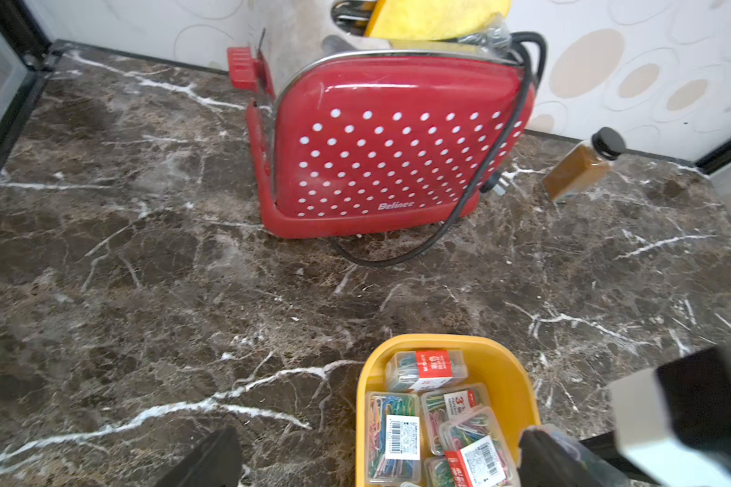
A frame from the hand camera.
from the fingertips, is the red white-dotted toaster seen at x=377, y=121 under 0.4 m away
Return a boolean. True
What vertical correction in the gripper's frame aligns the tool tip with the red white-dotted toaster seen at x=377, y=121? The gripper should go 2.9 in up.
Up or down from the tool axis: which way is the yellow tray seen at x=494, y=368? Move the gripper down.
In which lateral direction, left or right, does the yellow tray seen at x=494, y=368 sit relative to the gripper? It's right for the yellow tray seen at x=494, y=368.
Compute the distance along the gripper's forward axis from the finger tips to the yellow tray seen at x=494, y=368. 6.7 in in the pointing direction.
